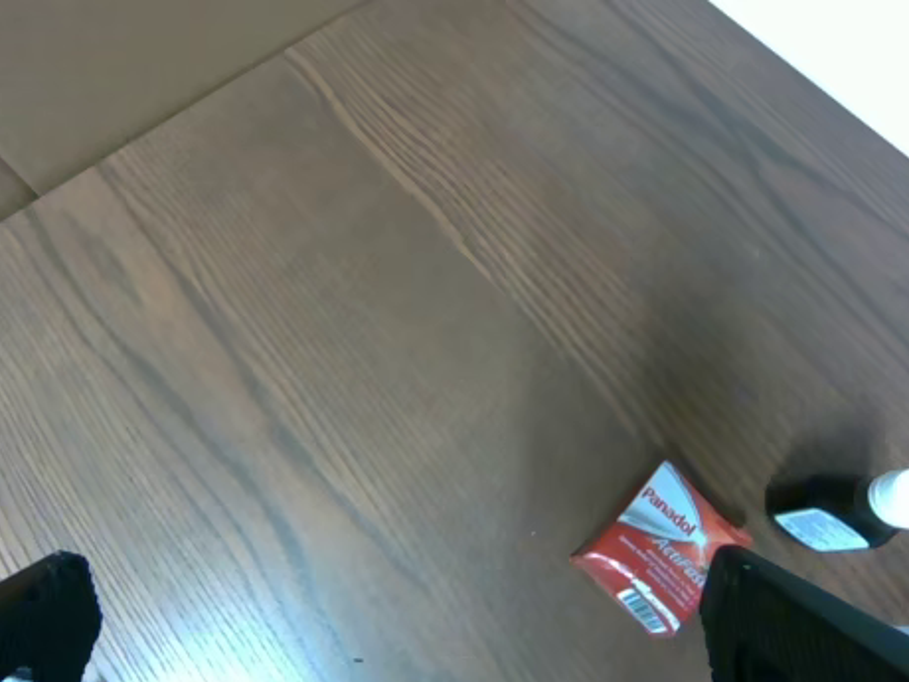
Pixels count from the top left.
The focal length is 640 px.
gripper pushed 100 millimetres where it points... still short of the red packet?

Yes

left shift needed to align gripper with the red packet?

No

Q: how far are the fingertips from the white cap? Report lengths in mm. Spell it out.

Three hundred sixty-seven millimetres

